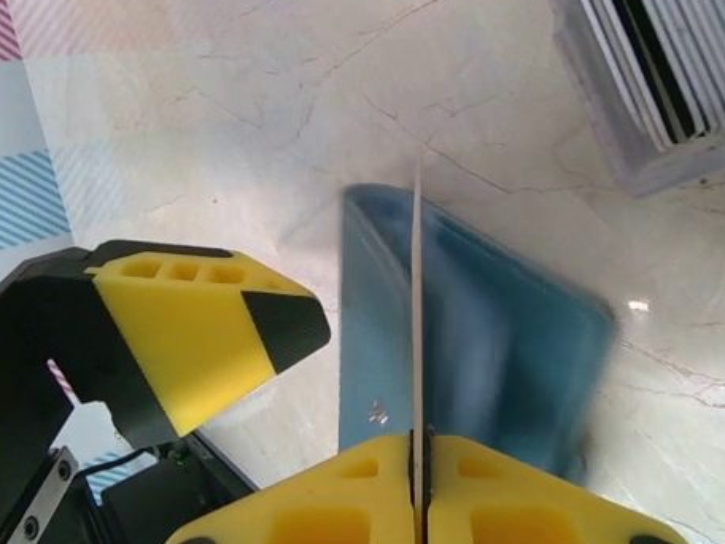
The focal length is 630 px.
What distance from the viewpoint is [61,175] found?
0.57 metres

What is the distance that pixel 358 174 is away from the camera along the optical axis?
0.20m

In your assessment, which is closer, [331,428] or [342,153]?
[342,153]

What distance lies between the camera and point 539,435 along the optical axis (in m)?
0.16

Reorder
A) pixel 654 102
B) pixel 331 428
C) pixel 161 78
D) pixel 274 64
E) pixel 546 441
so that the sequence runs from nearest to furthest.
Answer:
pixel 654 102 → pixel 546 441 → pixel 274 64 → pixel 331 428 → pixel 161 78

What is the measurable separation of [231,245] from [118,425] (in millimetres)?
124

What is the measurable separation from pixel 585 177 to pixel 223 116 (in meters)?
0.18

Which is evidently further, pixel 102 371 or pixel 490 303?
pixel 102 371

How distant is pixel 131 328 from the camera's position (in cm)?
18.0

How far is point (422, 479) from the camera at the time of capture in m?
0.07

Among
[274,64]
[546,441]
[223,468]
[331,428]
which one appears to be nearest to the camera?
[546,441]

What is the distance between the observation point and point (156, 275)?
0.18 m

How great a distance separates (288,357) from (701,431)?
108 millimetres

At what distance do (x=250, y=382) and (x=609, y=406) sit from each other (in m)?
0.10

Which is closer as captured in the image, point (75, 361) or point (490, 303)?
point (490, 303)

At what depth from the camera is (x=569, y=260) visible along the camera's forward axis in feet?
0.47

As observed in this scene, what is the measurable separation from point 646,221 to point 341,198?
11.3 centimetres

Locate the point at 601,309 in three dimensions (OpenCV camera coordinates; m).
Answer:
(0.055, 0.009, 0.141)

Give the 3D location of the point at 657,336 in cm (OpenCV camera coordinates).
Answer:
(6.4, 1.4, 13.1)

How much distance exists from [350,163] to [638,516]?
0.15 metres

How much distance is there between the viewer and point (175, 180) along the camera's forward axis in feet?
1.11

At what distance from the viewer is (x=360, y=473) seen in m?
0.08

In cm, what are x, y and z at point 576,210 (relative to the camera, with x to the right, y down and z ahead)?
(4.8, -1.4, 13.7)
